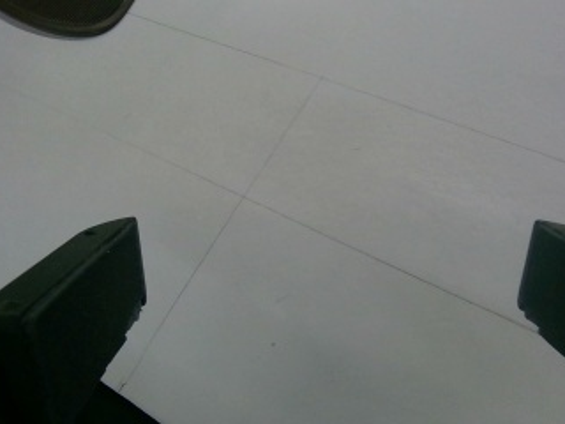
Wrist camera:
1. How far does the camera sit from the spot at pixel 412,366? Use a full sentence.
From the viewpoint of this photo, the spot at pixel 412,366 is 0.165 m away.
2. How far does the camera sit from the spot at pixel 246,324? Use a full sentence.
From the viewpoint of this photo, the spot at pixel 246,324 is 0.180 m away.
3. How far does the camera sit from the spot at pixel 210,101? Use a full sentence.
From the viewpoint of this photo, the spot at pixel 210,101 is 0.239 m away.
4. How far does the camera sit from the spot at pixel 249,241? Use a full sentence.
From the viewpoint of this photo, the spot at pixel 249,241 is 0.197 m away.
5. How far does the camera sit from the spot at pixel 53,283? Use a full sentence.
From the viewpoint of this photo, the spot at pixel 53,283 is 0.064 m away.
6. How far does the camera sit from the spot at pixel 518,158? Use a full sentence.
From the viewpoint of this photo, the spot at pixel 518,158 is 0.201 m away.
